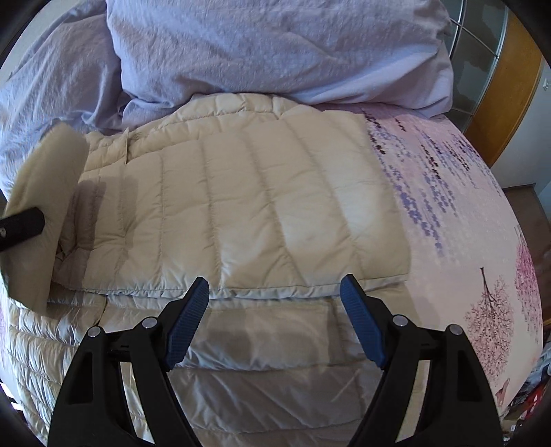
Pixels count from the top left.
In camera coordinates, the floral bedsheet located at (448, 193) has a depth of 208 mm.
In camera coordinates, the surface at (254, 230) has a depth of 144 mm.
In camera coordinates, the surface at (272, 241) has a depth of 139 mm.
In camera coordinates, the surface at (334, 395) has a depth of 96 mm.
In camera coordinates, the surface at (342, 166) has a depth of 158 mm.
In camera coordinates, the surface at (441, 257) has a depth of 167 mm.
